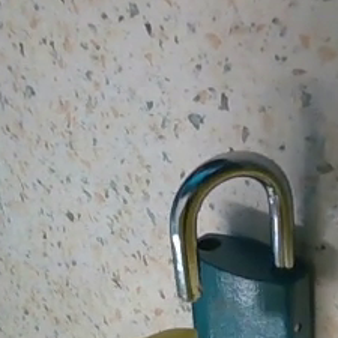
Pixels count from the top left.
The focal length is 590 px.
Report the depth value at the padlock at (254, 316). Measure in cm. Format: JSON

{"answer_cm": 10.4}

What's the spatial distance between the padlock at (254, 316) and the surface at (253, 141)? Measure in cm. Format: JSON

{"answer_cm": 3.1}

In three-dimensional space, how far apart are the surface at (203, 99) and the surface at (12, 177)? Measure in cm. Format: JSON

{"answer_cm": 10.5}

As seen in the photo, which lies farther from the camera: the surface at (86, 269) or the surface at (197, 287)? Format: JSON

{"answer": "surface at (86, 269)"}

how far is the surface at (197, 287) from the surface at (188, 256) in real life
Measure in cm. Format: JSON

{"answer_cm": 0.7}

What distance is the surface at (176, 131) from the camera at? Measure in cm. Format: JSON

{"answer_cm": 12.3}

Give me the direct distance from the surface at (86, 269) to the surface at (176, 131). Measure in cm. Format: JSON

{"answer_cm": 7.0}

